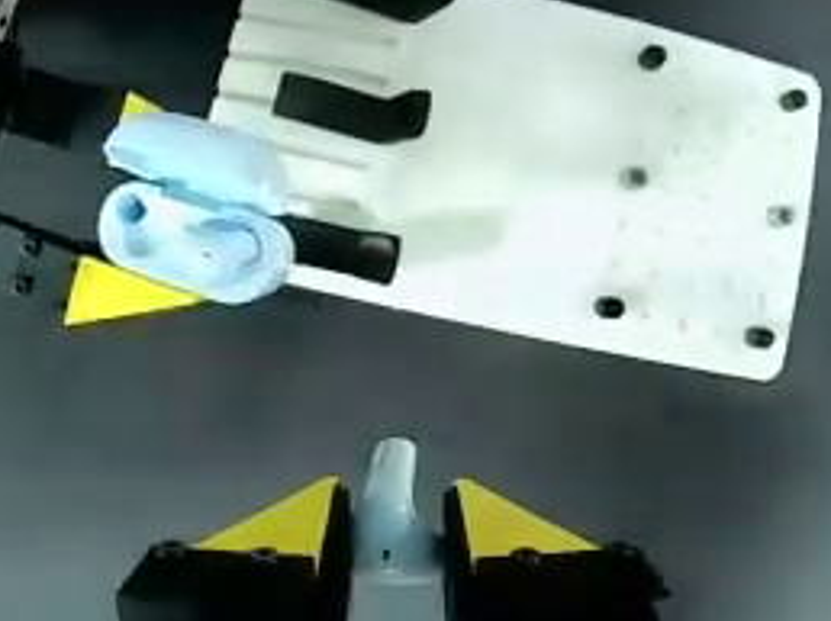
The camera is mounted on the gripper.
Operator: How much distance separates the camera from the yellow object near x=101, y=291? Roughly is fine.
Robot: 7 in
